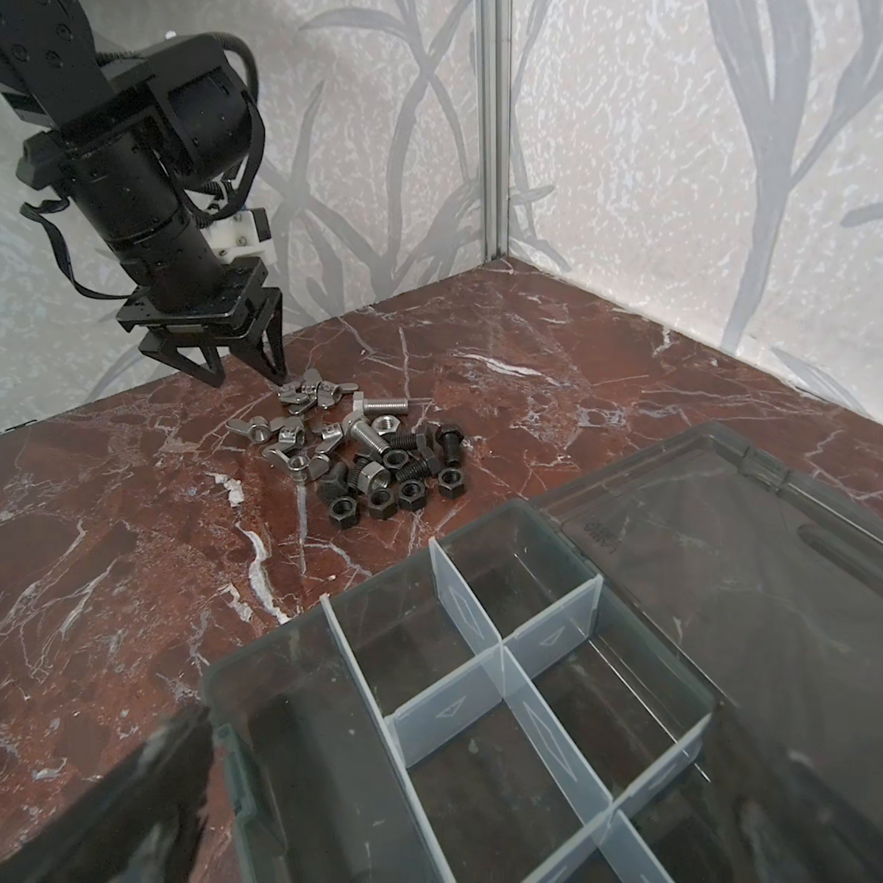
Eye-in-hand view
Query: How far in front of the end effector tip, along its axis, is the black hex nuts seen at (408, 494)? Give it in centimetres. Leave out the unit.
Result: 26.6
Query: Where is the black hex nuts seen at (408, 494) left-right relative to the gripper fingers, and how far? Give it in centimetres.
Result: 3.1 left
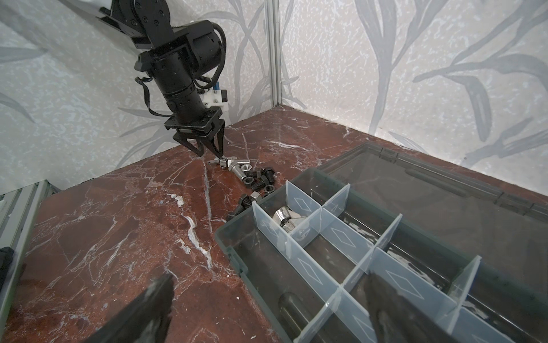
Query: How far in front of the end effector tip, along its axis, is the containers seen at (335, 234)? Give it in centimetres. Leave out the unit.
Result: 13.5
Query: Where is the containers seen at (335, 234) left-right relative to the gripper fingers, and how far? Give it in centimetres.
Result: 9.5 right
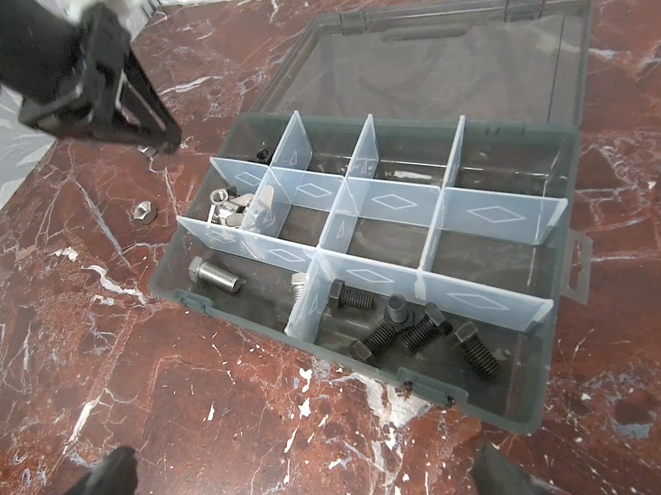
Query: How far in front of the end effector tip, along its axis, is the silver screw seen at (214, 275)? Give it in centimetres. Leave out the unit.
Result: 22.6
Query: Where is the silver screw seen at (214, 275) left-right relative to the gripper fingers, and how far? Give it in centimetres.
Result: 7.8 left
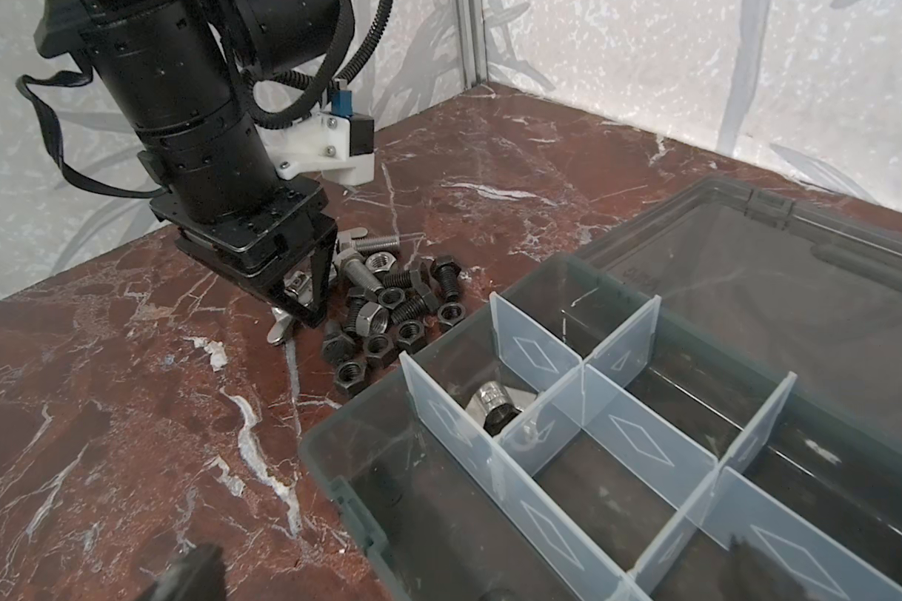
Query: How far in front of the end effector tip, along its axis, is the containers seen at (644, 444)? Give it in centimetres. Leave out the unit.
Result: 12.1
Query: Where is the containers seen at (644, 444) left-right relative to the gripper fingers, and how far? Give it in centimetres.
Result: 8.8 right
